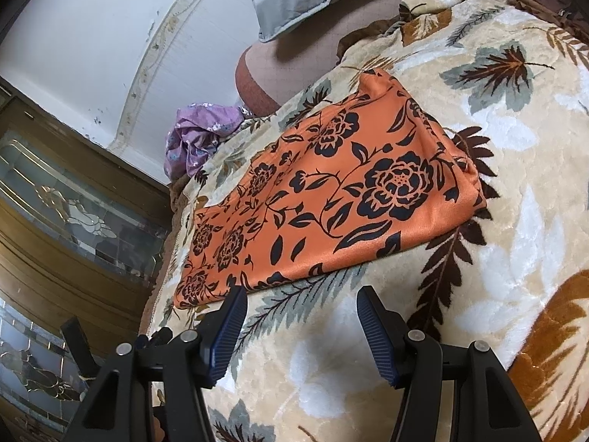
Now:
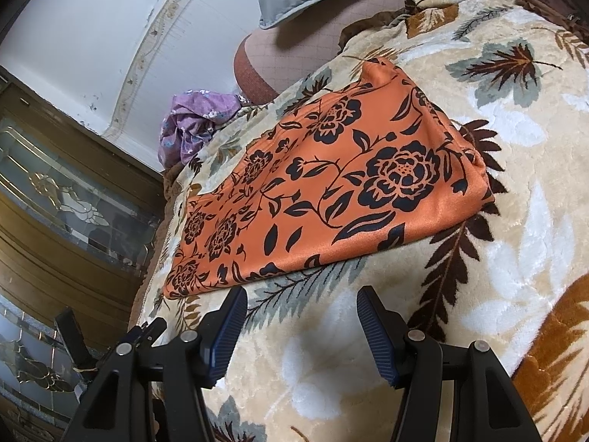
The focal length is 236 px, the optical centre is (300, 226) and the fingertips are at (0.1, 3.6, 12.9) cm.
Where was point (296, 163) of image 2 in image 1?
[299, 176]
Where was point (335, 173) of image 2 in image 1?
[335, 185]
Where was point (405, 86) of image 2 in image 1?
[400, 97]
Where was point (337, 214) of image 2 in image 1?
[338, 224]
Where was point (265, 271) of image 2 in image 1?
[272, 280]
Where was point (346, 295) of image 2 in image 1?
[349, 300]
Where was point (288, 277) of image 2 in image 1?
[294, 285]
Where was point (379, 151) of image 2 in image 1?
[377, 162]
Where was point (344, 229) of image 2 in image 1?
[345, 239]
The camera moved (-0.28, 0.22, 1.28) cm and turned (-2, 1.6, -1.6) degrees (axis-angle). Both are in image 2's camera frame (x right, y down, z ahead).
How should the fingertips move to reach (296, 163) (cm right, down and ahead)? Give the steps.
Match in image 1: (299, 176)
Lens distortion: small
With the camera's turn undone = (299, 176) rotated by (2, -1.6, 1.6) degrees = (294, 167)
Disparity in y = 167 - 163 = 4 px, too small to triangulate
Depth ≈ 24.9 cm
Right of the camera ≈ -0.3 cm
Down from the camera ≈ -6.8 cm
Offset = (right, down, depth) - fingertips = (-0.3, -6.8, 24.9) - (0.1, 3.6, 12.9) = (-0.4, -10.4, 12.0) cm
If I closed now, would that point be between the fingertips? no
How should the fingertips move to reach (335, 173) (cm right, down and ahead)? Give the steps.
Match in image 1: (335, 185)
Lens distortion: small
With the camera's turn undone = (335, 185) rotated by (2, -1.6, 1.6) degrees = (330, 178)
Disparity in x = 330 - 335 = -5 px, too small to triangulate
Depth ≈ 21.3 cm
Right of the camera ≈ 3.3 cm
Down from the camera ≈ -4.9 cm
Offset = (right, down, depth) - fingertips = (3.3, -4.9, 21.3) - (0.1, 3.6, 12.9) = (3.2, -8.5, 8.4) cm
If I closed now, would that point be between the fingertips? no
